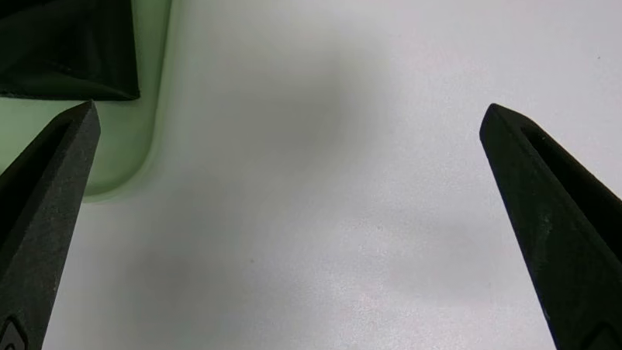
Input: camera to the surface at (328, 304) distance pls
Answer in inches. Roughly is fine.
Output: 9
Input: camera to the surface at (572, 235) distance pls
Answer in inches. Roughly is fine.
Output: 4
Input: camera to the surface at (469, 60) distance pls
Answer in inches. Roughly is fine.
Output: 9
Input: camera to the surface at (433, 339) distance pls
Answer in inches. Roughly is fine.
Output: 9
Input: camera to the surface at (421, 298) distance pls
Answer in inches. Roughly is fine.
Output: 9
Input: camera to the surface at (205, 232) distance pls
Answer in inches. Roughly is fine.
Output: 9
